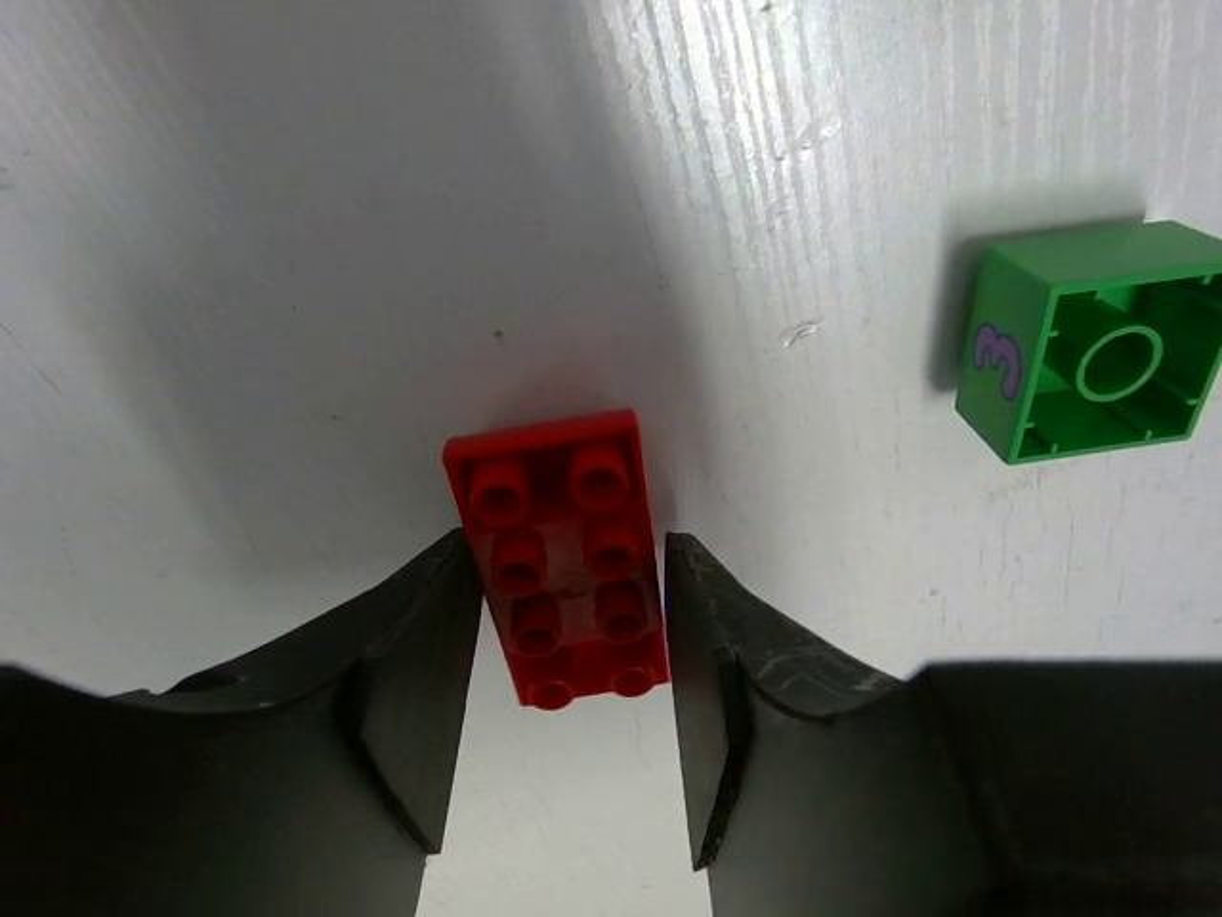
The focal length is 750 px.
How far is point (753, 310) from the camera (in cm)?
13.0
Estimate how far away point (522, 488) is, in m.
0.121
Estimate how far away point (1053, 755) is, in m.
0.032
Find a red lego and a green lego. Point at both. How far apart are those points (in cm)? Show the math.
Red lego: at (558, 558), depth ≈ 13.5 cm
Green lego: at (1089, 344), depth ≈ 11.4 cm
Gap in the image plane ≈ 9.0 cm
Depth gap = 13.5 - 11.4 = 2.1 cm
Straight-line distance = √(gap in the image plane² + depth gap²) = √(9.0² + 2.1²) = 9.2 cm
